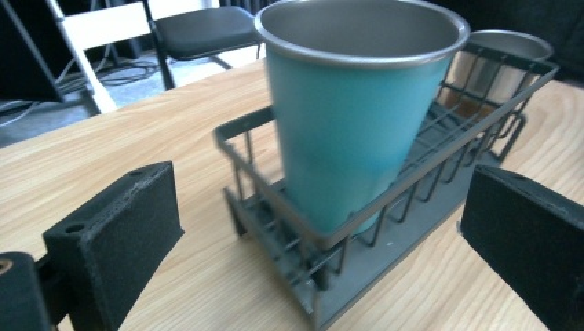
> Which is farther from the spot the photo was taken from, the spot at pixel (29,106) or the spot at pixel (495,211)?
spot at pixel (29,106)
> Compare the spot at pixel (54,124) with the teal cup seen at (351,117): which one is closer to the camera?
teal cup seen at (351,117)
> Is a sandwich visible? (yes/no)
no
